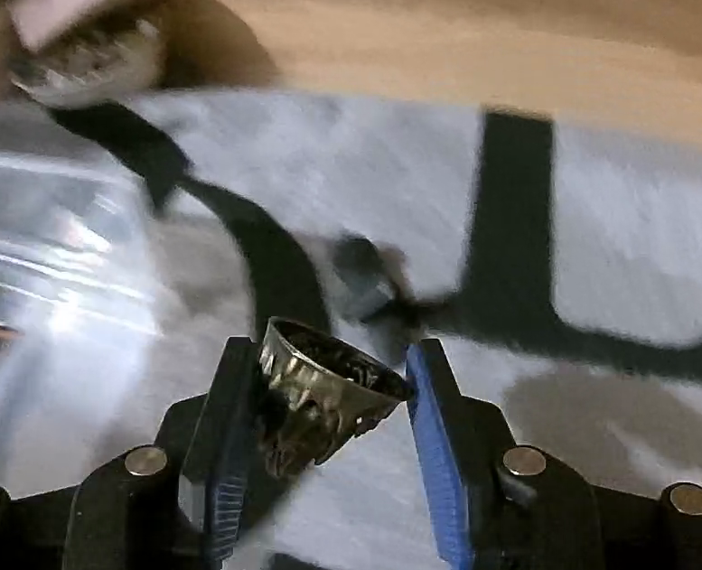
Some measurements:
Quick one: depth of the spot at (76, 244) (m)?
About 0.215 metres.
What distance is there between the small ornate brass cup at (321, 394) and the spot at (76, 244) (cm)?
About 16.1 centimetres.
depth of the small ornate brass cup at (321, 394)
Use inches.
About 4.1 inches.
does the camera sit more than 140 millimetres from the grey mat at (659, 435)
Yes.
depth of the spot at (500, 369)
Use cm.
About 21.4 centimetres.
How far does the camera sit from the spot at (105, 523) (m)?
About 0.067 metres.
